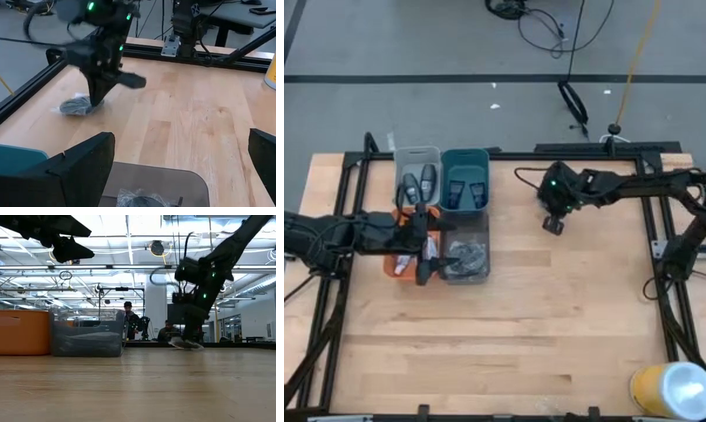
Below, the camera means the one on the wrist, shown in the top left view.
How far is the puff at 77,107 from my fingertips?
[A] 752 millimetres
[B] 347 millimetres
B
